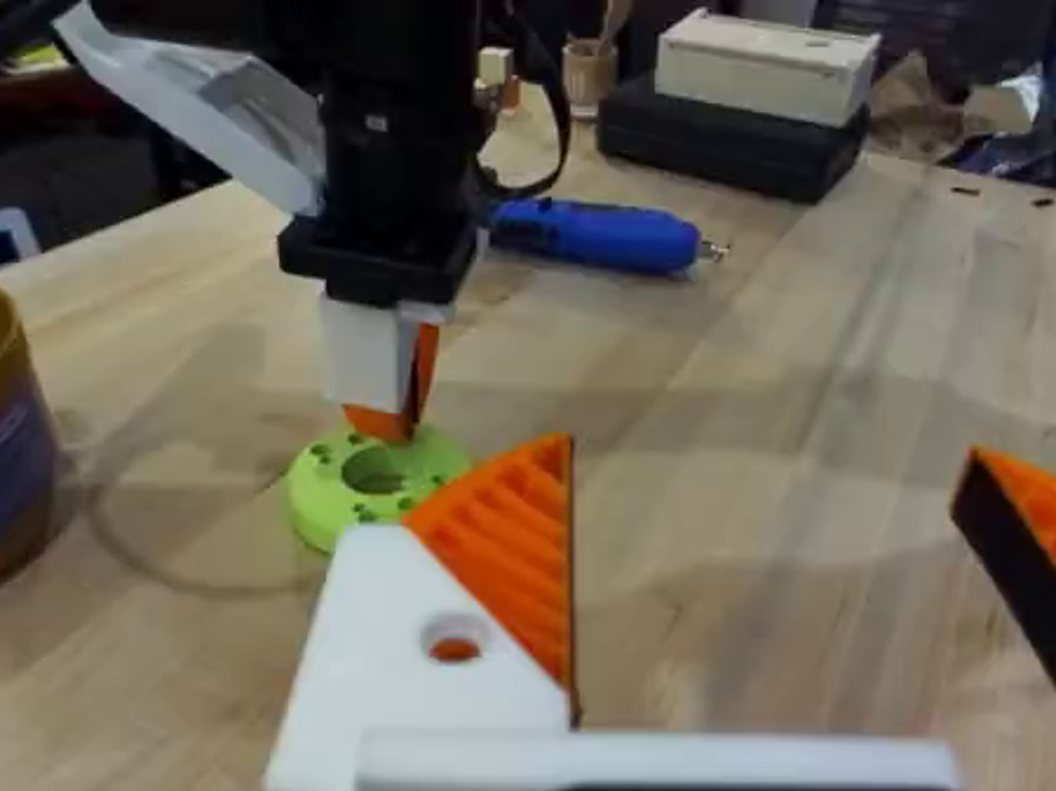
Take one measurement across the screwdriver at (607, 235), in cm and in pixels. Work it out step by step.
Actual span ≈ 4.4 cm
Edges: (604, 265), (611, 205)
Apparent span = √((611 - 604)² + (265 - 205)²) = 60 px
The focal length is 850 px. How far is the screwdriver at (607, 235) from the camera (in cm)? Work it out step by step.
Distance = focal length · actual span / apparent span = 850 · 4.4 / 60 = 62.3 cm
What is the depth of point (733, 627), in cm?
37.1
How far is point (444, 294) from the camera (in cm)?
32.3
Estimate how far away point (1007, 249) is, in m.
0.72
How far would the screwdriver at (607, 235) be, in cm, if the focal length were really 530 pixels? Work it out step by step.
Distance = focal length · actual span / apparent span = 530 · 4.4 / 60 = 38.9 cm
